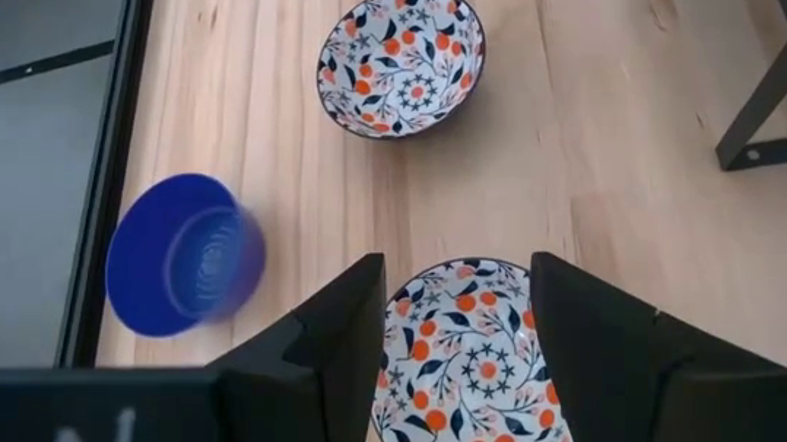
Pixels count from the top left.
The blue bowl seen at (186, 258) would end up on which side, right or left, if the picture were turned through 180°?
right
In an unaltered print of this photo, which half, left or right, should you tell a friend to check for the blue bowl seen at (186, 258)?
left
